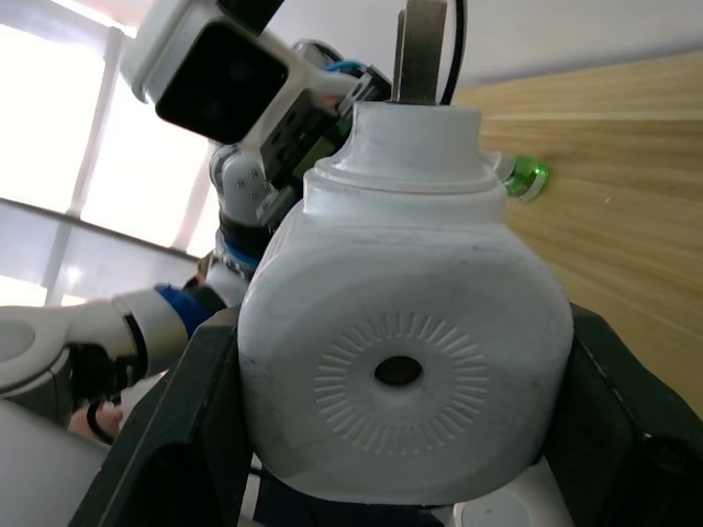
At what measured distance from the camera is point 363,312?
69mm

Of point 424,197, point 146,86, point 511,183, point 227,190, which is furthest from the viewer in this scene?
point 511,183

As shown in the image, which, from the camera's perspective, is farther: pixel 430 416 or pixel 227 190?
pixel 227 190

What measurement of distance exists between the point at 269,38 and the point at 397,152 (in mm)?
118

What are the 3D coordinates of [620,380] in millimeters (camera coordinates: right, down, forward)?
(40, 17, 63)

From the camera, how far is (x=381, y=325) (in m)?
0.07

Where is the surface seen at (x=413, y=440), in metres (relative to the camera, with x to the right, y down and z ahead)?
(0.011, 0.032, 0.078)

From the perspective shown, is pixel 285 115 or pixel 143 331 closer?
pixel 285 115

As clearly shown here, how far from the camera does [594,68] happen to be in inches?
16.17

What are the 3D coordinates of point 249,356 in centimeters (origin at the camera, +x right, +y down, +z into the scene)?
(-1.7, 1.5, 7.1)

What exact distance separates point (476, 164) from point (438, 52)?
2.0 cm

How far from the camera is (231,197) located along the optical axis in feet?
0.92

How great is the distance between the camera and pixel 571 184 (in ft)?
1.27

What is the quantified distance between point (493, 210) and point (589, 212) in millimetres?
339

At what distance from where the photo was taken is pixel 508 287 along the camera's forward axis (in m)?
0.07

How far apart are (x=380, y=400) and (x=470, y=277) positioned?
2.8cm

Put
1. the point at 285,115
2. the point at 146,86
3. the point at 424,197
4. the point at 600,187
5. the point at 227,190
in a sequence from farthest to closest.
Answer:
the point at 600,187
the point at 227,190
the point at 285,115
the point at 146,86
the point at 424,197

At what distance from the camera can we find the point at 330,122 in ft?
0.57

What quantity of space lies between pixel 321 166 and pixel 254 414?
0.04 metres

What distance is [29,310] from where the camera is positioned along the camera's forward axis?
0.861 feet

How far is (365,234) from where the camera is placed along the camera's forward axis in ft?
0.22

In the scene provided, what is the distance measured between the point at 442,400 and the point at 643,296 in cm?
28.3

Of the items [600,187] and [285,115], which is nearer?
[285,115]
